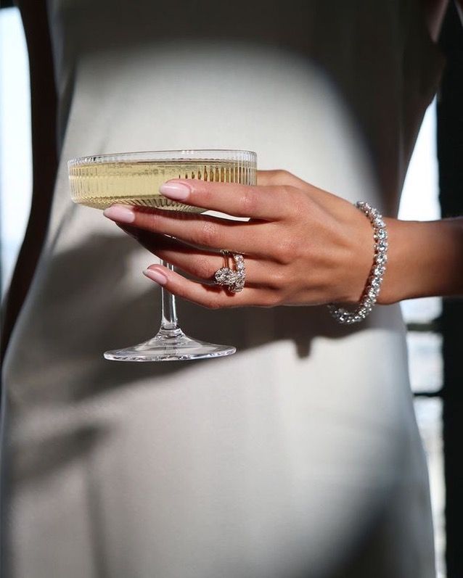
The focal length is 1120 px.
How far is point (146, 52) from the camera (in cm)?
82.5
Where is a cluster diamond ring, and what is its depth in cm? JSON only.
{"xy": [231, 274], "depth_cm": 65.9}
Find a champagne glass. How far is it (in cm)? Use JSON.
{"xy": [144, 193], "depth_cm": 64.2}
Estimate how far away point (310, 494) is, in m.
0.812
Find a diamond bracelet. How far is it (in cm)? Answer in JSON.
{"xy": [373, 273], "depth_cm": 72.3}
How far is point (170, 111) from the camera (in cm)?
81.8
